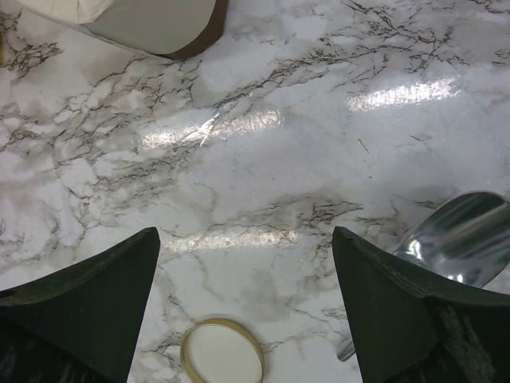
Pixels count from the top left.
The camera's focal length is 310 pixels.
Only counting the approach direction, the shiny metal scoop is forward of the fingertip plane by 1.1 centimeters.
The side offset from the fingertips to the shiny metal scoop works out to 12.4 centimeters to the right.
